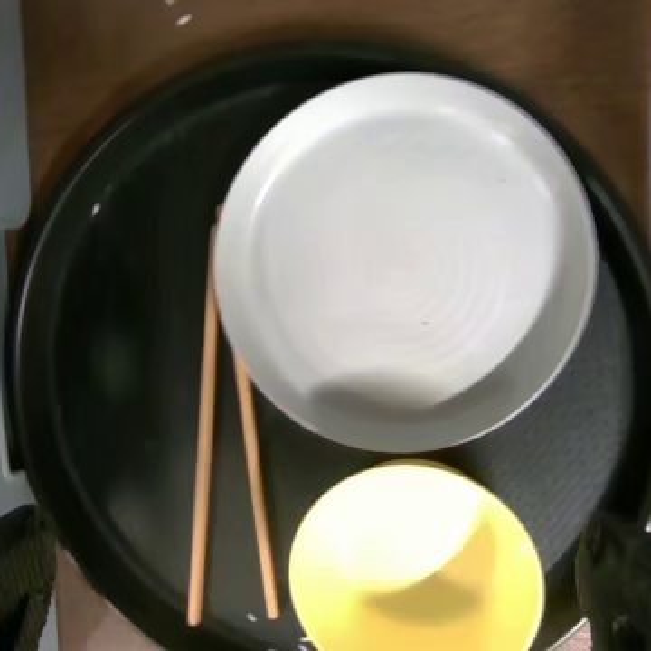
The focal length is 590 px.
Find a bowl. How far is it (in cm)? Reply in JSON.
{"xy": [416, 568], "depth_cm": 32.5}
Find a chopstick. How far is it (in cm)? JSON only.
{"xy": [212, 304], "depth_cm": 33.4}
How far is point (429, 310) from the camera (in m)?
0.309
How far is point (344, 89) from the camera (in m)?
0.290
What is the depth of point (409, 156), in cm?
30.2
